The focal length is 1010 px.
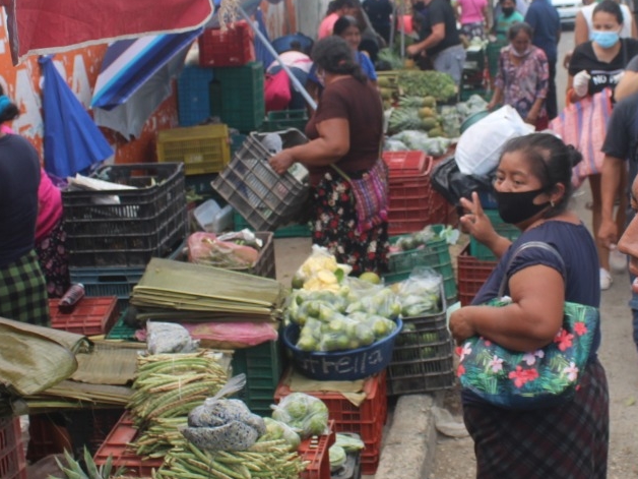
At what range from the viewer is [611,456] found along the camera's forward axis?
5.17m

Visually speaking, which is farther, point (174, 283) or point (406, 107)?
point (406, 107)

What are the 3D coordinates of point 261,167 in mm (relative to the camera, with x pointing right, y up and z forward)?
(-402, 512, 7151)

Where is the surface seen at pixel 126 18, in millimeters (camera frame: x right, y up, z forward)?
(-629, 724, 3332)

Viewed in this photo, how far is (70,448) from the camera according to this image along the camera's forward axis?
457 cm

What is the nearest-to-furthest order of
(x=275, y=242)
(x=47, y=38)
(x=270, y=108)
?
(x=47, y=38), (x=275, y=242), (x=270, y=108)

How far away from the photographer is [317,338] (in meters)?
4.97

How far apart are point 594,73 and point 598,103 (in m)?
0.35

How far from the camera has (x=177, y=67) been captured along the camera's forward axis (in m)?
9.25

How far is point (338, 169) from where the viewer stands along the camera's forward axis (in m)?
6.54

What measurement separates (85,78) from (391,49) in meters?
8.98

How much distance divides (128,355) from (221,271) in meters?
1.29

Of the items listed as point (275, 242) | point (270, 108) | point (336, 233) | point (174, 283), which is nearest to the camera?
point (174, 283)

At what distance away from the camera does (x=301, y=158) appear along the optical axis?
640cm

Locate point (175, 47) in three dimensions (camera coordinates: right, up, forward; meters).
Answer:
(-1.14, 1.53, 8.08)

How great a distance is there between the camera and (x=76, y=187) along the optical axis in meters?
6.12

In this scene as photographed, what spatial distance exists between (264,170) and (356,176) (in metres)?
0.82

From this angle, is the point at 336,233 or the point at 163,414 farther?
the point at 336,233

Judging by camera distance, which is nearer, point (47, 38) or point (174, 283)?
point (47, 38)

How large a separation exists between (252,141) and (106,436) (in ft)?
11.2

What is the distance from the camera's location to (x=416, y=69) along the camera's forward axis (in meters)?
15.0

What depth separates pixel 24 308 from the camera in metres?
4.95

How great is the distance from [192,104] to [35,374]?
23.8ft
